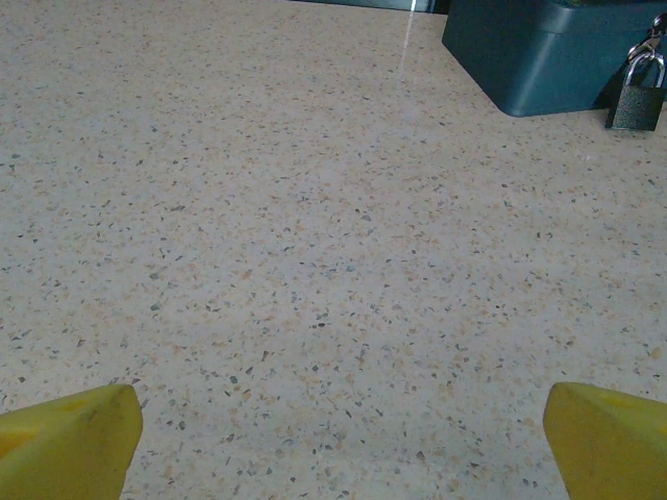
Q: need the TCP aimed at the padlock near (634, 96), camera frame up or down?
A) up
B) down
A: A) up
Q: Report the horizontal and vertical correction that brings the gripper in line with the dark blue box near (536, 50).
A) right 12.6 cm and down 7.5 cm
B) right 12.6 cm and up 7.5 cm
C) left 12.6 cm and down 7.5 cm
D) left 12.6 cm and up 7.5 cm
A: B) right 12.6 cm and up 7.5 cm
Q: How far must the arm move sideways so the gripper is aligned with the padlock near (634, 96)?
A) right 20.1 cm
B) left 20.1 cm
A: A) right 20.1 cm
